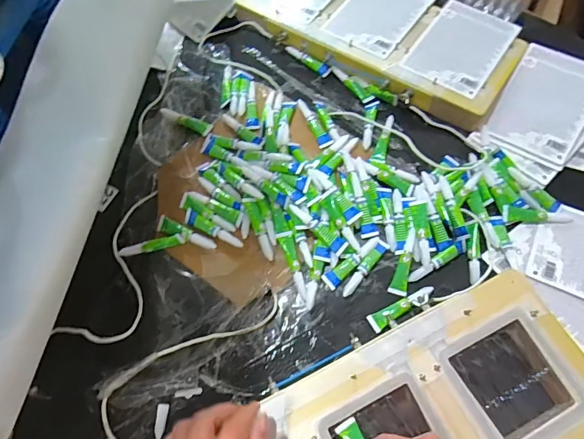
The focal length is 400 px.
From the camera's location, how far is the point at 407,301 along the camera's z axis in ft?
1.458

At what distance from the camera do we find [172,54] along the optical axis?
0.643 meters

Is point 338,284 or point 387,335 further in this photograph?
point 338,284

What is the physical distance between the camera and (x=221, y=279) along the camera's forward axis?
473 mm

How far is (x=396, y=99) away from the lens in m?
0.578

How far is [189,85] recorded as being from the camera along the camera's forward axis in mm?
614

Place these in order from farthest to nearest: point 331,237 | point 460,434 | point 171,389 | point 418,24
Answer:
point 418,24
point 331,237
point 171,389
point 460,434

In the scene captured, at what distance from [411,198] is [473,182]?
0.270ft

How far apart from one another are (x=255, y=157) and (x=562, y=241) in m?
0.389

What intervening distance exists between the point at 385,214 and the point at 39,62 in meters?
0.394

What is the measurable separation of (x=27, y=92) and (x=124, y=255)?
20.9 cm

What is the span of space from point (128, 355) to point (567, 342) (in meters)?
0.455

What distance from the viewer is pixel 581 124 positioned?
0.537 m

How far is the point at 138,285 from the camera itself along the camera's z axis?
477mm

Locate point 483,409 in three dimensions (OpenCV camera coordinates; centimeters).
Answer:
(18.0, 17.9, 37.8)

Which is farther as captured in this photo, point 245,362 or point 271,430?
point 245,362

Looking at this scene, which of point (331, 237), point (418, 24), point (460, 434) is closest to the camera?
point (460, 434)

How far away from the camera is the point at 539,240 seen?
0.483m

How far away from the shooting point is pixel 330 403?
1.250 ft

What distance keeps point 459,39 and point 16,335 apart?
0.638 m

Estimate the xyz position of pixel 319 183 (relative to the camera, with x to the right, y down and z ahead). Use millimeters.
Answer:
(35, -45, 504)

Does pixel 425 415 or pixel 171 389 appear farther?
pixel 171 389

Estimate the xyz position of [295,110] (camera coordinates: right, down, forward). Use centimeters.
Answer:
(0.4, -15.5, 57.4)
